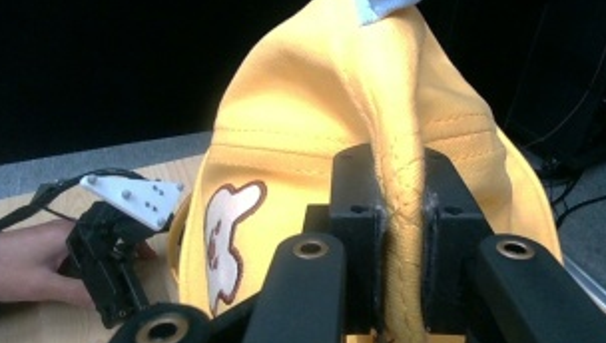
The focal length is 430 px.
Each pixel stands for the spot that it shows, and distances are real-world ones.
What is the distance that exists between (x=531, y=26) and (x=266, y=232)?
156.8 centimetres

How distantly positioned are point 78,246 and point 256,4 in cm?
112.4

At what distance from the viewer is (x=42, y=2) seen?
45.98 inches

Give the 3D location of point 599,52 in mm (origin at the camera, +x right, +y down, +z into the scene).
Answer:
(864, -347, 1176)

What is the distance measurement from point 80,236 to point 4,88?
3.716 feet

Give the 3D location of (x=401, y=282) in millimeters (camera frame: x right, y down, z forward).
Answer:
(20, 22, 86)

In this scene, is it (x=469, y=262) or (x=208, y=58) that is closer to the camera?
(x=469, y=262)

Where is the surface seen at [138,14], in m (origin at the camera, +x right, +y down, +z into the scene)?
(-0.461, -0.443, 1.261)

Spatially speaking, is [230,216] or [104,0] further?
[104,0]

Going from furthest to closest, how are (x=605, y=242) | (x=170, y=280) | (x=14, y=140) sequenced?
(x=14, y=140) → (x=605, y=242) → (x=170, y=280)

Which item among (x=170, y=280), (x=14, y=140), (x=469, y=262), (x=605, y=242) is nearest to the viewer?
(x=469, y=262)

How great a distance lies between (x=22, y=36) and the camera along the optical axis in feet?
3.958

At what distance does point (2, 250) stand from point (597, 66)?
1434 millimetres

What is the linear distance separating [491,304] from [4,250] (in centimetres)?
43.9

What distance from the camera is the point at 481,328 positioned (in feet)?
0.240

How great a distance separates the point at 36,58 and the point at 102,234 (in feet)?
3.570

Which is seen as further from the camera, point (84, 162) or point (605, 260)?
point (84, 162)

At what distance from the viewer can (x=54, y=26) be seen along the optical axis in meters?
1.213

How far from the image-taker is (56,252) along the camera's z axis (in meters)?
0.410

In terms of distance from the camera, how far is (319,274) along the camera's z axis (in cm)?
6.7

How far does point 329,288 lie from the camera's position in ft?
0.210

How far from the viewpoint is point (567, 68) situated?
4.283 ft

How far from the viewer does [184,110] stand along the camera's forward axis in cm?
150.4
